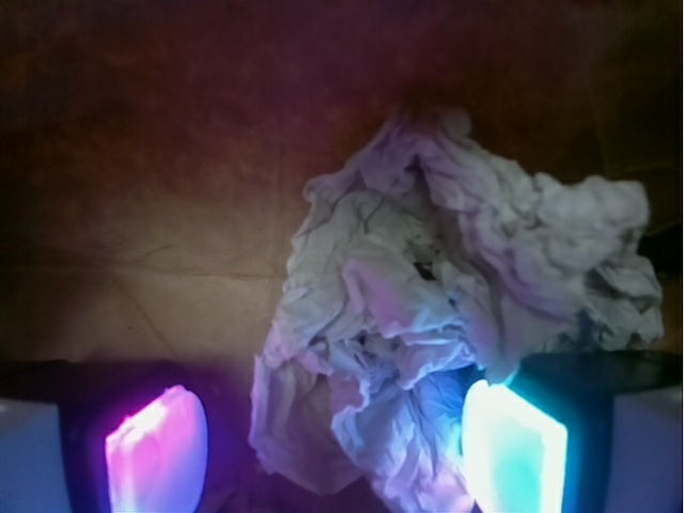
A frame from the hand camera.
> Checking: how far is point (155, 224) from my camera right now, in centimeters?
Approx. 7.8 cm
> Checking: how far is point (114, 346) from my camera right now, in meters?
Approx. 0.073 m
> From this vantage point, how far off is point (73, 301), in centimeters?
Approx. 7.5 cm
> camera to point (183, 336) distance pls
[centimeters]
Approx. 7.5 cm
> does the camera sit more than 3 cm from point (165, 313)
Yes
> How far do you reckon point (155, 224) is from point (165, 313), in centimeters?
Approx. 2.0 cm
